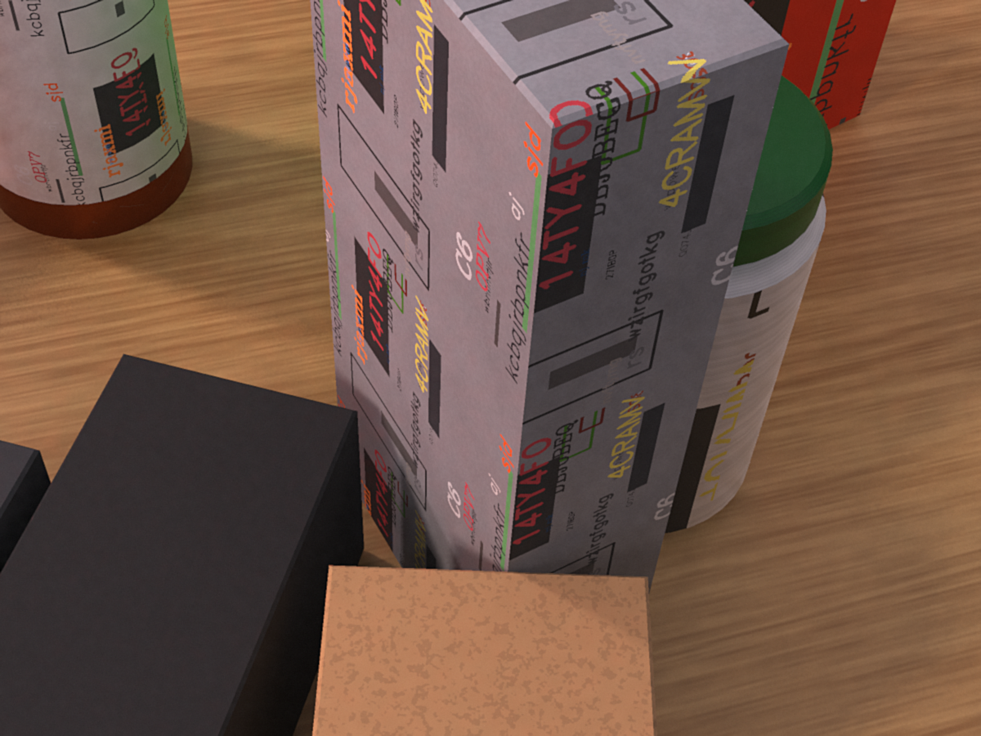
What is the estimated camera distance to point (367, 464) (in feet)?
1.21

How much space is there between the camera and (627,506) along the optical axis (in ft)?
0.99

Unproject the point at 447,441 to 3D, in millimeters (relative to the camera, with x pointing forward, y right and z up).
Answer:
(299, -9, -15)

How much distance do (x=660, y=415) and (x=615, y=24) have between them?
9.0 centimetres

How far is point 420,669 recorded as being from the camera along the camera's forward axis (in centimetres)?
28.0

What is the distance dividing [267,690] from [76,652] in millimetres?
42

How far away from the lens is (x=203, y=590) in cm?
30.1

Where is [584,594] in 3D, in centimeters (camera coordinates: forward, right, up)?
(29.2, 1.9, -4.6)

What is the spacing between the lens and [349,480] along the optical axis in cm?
34.1

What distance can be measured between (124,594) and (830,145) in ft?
0.58

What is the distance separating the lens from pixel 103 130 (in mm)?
414

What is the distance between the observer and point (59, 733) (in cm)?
28.0

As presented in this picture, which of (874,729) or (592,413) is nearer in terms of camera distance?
(592,413)

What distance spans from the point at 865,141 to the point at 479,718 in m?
0.29

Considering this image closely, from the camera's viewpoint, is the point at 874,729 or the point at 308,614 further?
the point at 874,729

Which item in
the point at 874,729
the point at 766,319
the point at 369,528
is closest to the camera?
the point at 766,319

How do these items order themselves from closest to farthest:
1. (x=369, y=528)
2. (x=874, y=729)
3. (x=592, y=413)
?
(x=592, y=413) < (x=874, y=729) < (x=369, y=528)

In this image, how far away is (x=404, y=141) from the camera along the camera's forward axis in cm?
25.7

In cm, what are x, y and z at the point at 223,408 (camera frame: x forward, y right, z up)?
(33.0, -6.1, -0.9)

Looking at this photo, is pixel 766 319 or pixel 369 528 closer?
pixel 766 319

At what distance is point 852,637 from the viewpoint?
0.37m

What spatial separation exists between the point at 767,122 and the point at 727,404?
12.3cm

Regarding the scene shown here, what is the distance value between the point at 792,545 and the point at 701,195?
17.7 cm
